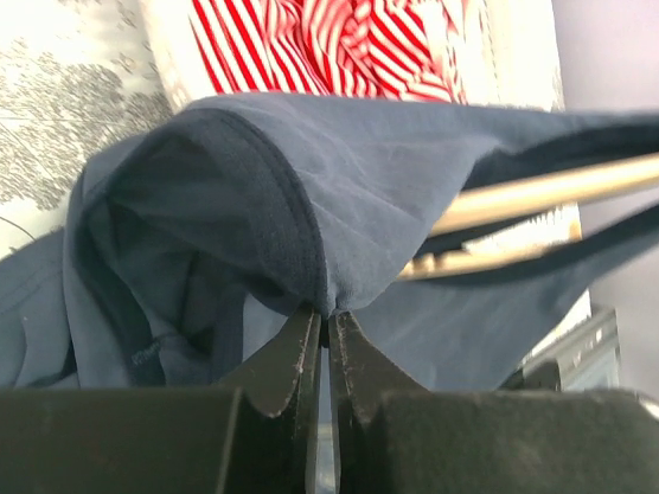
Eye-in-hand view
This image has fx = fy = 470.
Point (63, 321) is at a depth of 22.4 cm.
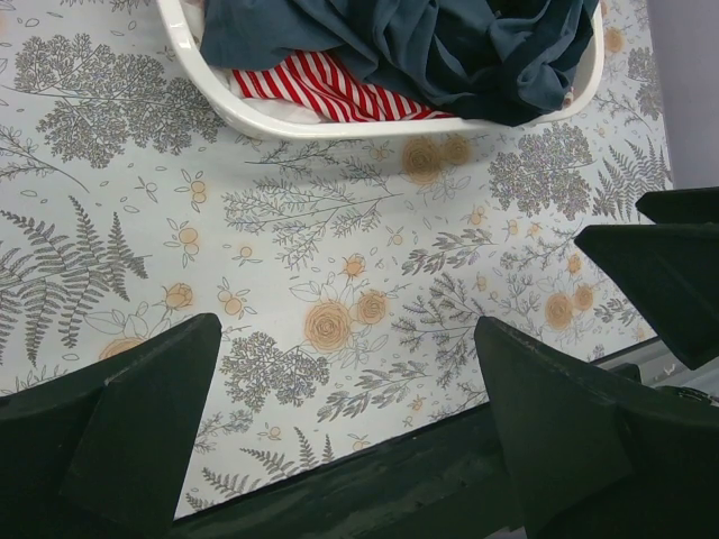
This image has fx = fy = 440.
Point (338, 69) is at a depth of 31.5 cm.
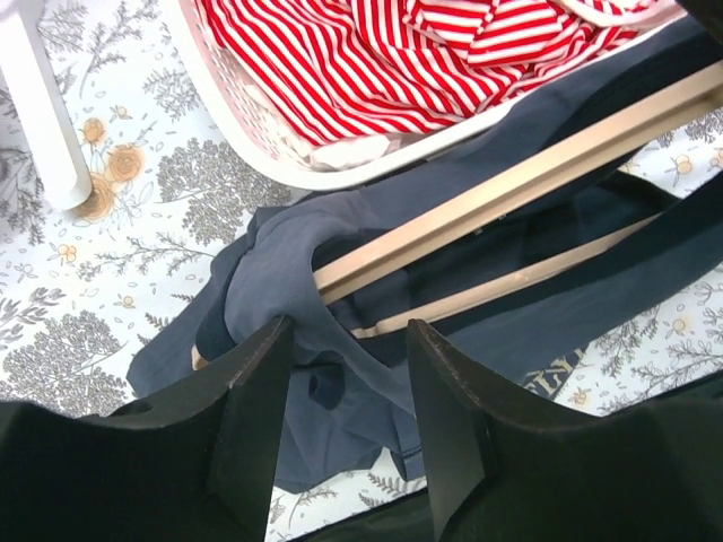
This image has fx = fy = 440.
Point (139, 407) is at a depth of 7.5 cm.
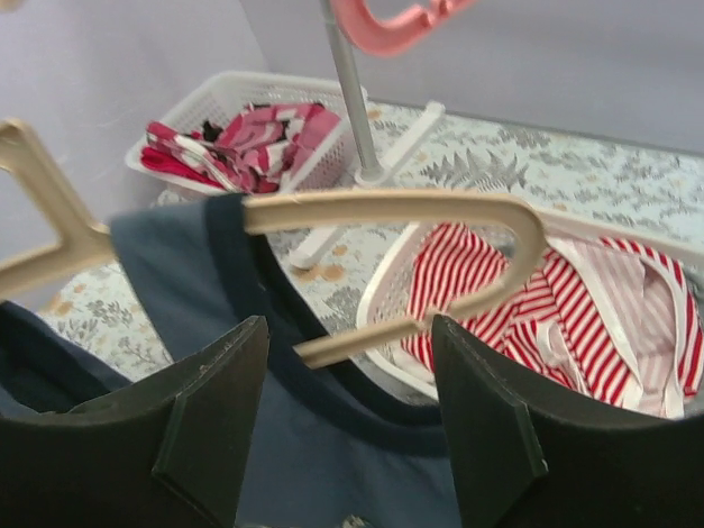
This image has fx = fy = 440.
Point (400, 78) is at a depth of 78.6 cm.
